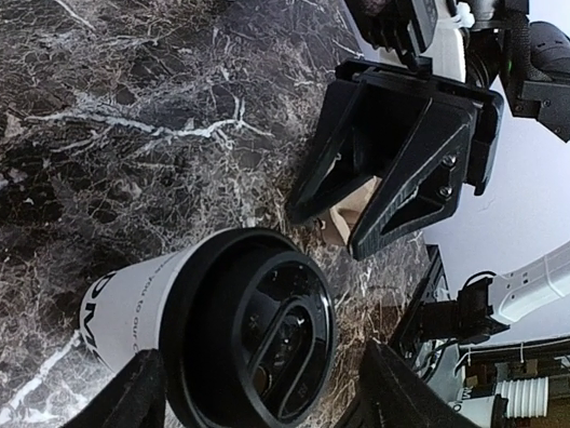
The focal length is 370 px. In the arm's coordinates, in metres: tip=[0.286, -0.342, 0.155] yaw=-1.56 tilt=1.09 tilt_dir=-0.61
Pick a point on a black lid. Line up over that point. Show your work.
Black lid: at (256, 342)
Where the gripper would land: (237, 363)
Error right in the image ≈ 0.011 m
Error up in the image ≈ 0.006 m
Image right, in the arm's axes = (cos(yaw), sin(yaw)) = (cos(-1.56), sin(-1.56)) = (0.011, -1.000)
Image up, in the arm's axes = (-sin(yaw), cos(yaw)) = (1.000, 0.011)
Move = error right × image right + error up × image up = 0.011 × (0.011, -1.000) + 0.006 × (1.000, 0.011) = (0.006, -0.011) m
Target = tip + move = (0.286, -0.342) + (0.006, -0.011) = (0.292, -0.353) m
Distance to move = √(0.006² + (-0.011)²) = 0.013 m
Lined up to begin with (within 0.02 m)? 0.013 < 0.02, so yes
